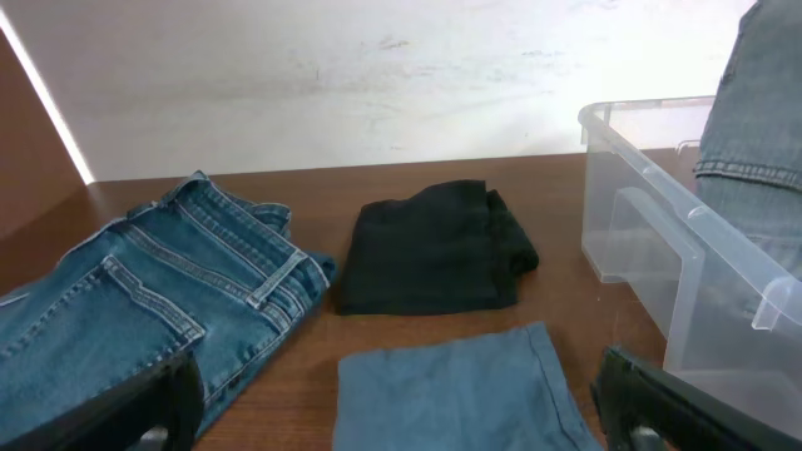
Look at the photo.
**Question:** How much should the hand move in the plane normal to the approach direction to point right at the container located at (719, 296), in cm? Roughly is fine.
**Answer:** Aligning the claw with the container located at (719, 296) in gripper coordinates takes 17 cm to the right and 6 cm down.

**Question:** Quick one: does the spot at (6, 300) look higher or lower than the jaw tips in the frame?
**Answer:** In the frame, the spot at (6, 300) appears higher than the jaw tips.

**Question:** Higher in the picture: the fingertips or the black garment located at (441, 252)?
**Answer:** In the picture, the black garment located at (441, 252) appears higher than the fingertips.

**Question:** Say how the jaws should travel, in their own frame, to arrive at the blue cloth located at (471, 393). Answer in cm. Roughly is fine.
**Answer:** Measured from the fingertips in the gripper's own frame, the blue cloth located at (471, 393) lies 4 cm to the right, 12 cm down and 10 cm forward.

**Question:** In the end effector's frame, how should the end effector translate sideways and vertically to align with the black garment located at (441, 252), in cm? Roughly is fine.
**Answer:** It's 4 cm to the right and 12 cm down.

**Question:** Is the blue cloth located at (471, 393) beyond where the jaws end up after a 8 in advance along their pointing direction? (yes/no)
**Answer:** no

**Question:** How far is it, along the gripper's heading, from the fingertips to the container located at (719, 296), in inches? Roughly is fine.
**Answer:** Something like 4 in.

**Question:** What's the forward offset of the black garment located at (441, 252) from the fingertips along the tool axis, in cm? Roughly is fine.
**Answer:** About 27 cm.

